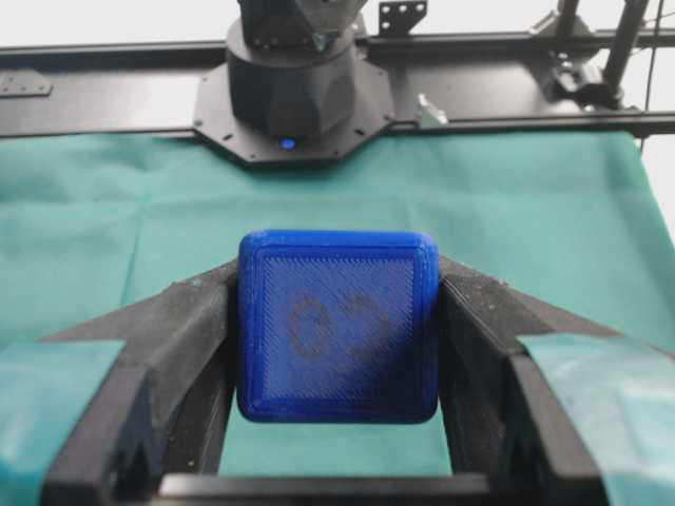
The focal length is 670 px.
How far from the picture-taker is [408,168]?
637 millimetres

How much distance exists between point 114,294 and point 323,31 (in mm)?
282

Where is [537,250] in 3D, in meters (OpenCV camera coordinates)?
(0.179, 0.001, 0.569)

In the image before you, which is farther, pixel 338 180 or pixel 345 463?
pixel 338 180

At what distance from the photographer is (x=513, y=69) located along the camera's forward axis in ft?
2.475

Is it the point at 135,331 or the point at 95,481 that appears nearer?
the point at 95,481

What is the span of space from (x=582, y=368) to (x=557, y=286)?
0.475 metres

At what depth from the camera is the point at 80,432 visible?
8.8 cm

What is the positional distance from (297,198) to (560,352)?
1.704 feet

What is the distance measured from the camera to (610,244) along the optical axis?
57.3cm

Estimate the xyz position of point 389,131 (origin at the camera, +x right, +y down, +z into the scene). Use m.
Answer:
(0.063, -0.117, 0.667)

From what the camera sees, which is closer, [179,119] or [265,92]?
[265,92]

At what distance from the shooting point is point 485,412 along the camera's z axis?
13.4cm

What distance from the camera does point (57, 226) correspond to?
592 mm

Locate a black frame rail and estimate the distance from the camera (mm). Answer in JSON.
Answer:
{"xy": [107, 79], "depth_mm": 753}

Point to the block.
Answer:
(338, 328)

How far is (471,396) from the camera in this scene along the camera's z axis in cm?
13.1

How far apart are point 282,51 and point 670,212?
378 mm

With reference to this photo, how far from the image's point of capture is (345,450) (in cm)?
45.1
